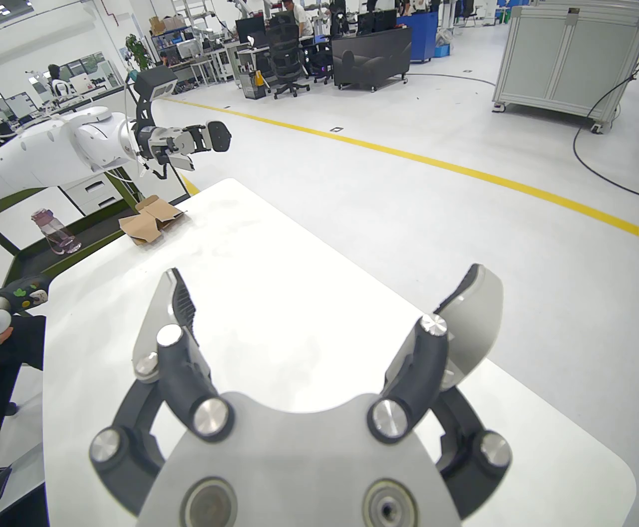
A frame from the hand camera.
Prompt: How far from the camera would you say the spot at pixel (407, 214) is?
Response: 138.5 centimeters

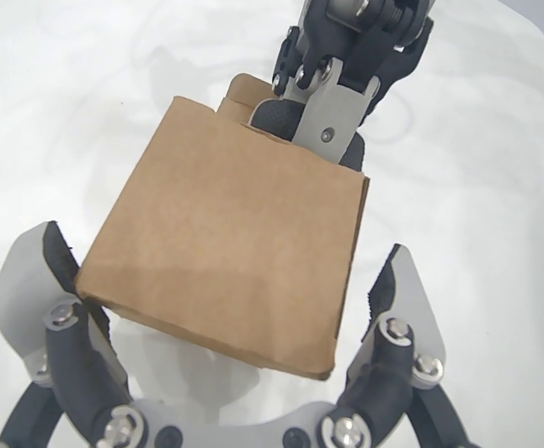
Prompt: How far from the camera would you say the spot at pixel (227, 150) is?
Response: 10.8 centimeters

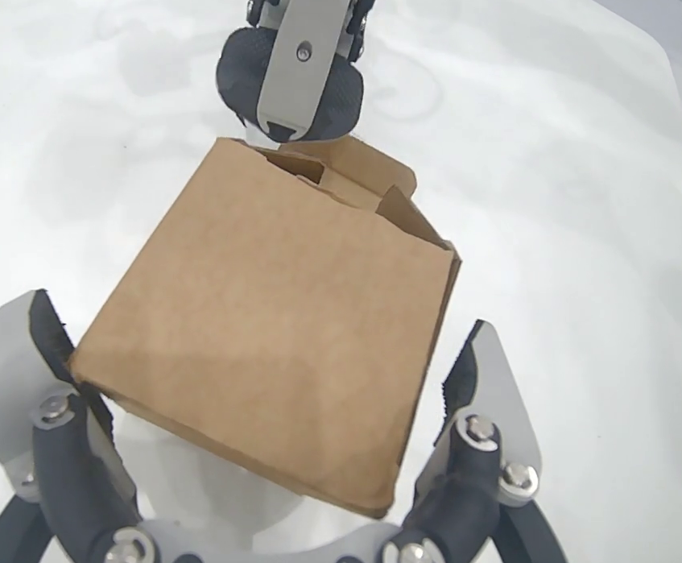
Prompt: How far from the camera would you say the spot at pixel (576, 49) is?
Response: 39.3 centimeters

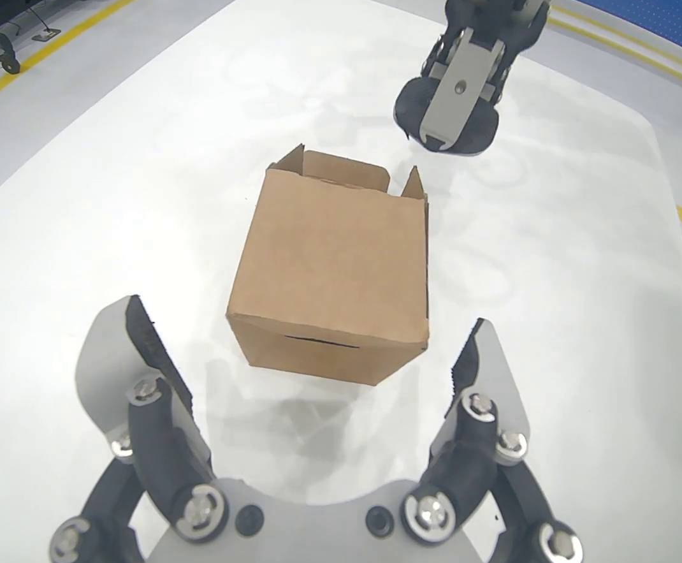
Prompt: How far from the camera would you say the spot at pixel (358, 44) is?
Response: 39.0 centimeters

